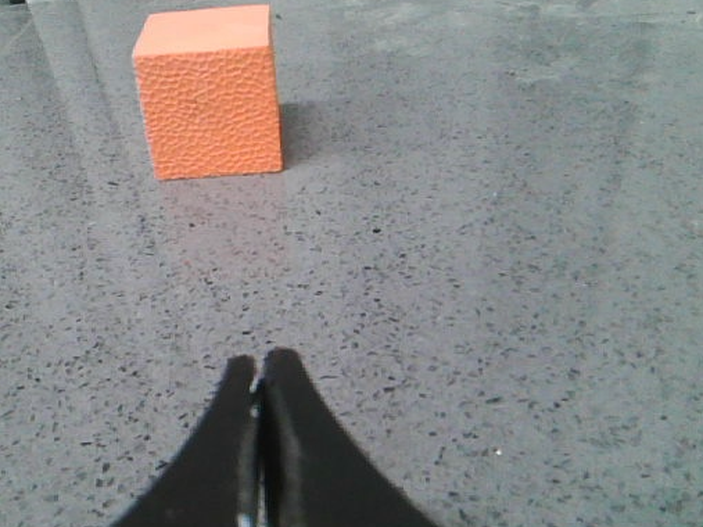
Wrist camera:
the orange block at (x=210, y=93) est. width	5.9 centimetres
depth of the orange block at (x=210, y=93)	29.2 centimetres
